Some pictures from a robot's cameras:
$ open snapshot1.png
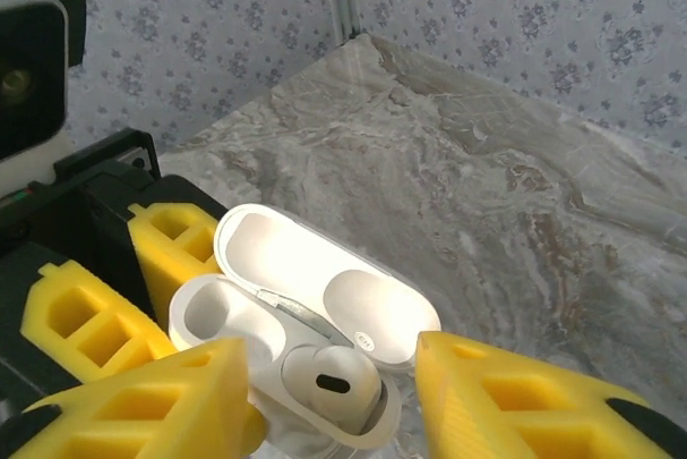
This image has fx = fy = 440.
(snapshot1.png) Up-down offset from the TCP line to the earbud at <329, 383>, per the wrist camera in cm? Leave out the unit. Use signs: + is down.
0.9

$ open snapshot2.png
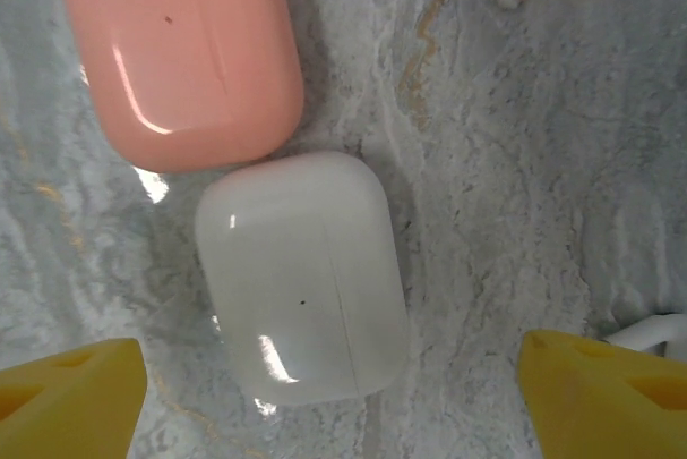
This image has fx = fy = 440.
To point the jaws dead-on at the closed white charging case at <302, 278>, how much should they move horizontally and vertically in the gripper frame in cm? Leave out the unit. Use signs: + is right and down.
-0.6, -1.3

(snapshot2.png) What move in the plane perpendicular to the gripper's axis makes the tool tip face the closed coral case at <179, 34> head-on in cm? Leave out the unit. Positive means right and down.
-3.0, -6.2

